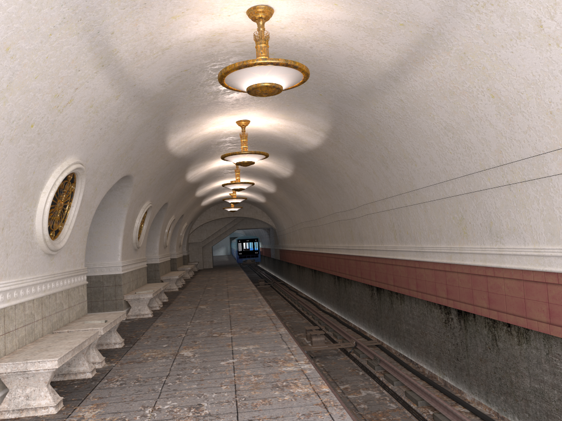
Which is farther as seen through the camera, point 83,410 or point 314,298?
point 314,298

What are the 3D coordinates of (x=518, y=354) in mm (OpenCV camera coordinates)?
(2906, 1766, 5944)

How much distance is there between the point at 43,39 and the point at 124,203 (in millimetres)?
6395

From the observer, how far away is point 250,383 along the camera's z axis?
5077 millimetres

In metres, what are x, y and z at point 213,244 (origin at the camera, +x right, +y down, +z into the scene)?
(-4.37, 2.18, 31.37)

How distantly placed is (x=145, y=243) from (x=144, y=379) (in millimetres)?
8264

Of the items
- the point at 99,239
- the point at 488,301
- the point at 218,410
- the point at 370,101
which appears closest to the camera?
the point at 218,410

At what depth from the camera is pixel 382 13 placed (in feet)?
16.6

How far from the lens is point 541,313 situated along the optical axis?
210 inches

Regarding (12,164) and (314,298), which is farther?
(314,298)

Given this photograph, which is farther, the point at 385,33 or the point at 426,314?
the point at 426,314

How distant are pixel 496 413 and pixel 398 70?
182 inches

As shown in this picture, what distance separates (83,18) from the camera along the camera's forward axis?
4.13 m

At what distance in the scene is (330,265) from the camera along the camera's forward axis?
52.2ft

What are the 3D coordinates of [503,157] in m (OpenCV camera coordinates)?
(2.51, -0.60, 5.50)

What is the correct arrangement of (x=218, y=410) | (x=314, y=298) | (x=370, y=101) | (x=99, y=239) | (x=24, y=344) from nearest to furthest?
(x=218, y=410) → (x=24, y=344) → (x=370, y=101) → (x=99, y=239) → (x=314, y=298)

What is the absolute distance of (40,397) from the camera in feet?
14.8

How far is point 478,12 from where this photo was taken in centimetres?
434

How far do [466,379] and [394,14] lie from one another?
5351mm

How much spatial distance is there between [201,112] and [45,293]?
4.26m

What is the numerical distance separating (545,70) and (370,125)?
3.83 m

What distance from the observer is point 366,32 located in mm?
5521

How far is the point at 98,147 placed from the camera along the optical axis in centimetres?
665
